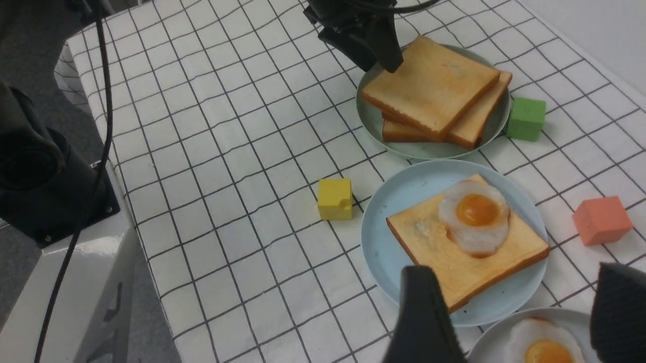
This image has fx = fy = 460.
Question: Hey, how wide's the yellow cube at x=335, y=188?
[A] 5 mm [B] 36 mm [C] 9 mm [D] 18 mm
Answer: B

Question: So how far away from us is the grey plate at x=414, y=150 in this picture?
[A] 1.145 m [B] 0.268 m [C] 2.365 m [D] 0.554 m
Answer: D

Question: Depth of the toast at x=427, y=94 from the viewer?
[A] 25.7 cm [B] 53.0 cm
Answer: B

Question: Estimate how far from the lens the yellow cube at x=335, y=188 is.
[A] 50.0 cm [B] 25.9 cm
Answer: A

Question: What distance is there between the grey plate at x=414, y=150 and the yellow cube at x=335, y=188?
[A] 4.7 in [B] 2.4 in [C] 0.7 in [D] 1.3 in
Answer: A

